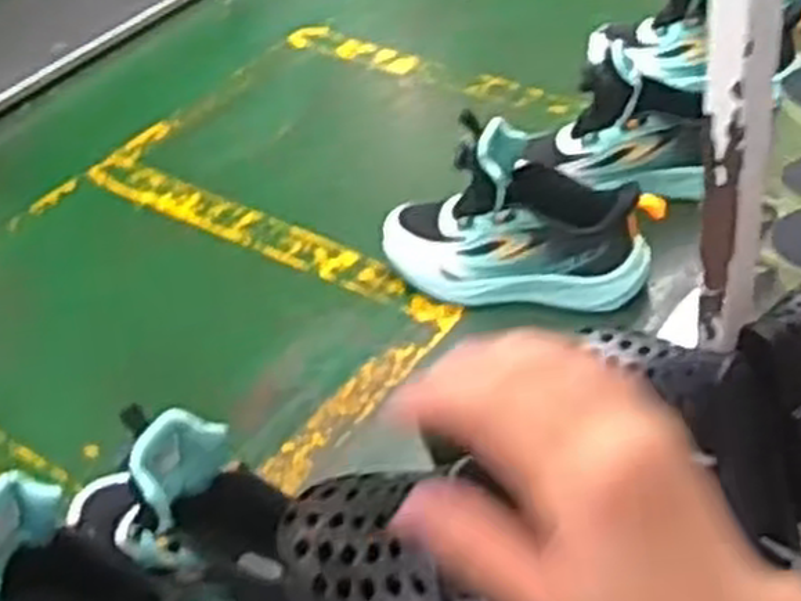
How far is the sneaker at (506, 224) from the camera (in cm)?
83.0
